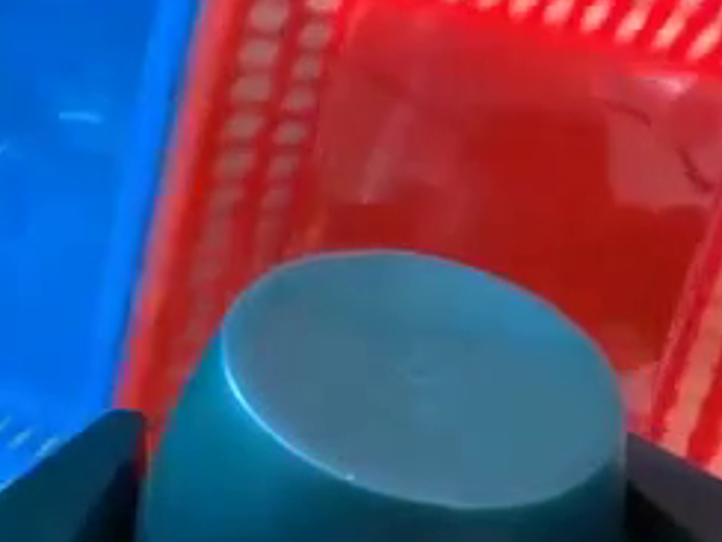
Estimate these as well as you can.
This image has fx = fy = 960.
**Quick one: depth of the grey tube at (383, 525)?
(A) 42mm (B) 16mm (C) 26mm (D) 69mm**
D

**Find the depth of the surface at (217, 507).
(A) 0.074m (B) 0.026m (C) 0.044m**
A

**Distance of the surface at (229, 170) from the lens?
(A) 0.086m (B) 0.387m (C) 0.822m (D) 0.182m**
D

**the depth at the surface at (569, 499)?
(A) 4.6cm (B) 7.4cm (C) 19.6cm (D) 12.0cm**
B

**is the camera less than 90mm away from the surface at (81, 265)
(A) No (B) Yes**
A

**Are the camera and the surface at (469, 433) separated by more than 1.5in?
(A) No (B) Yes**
B

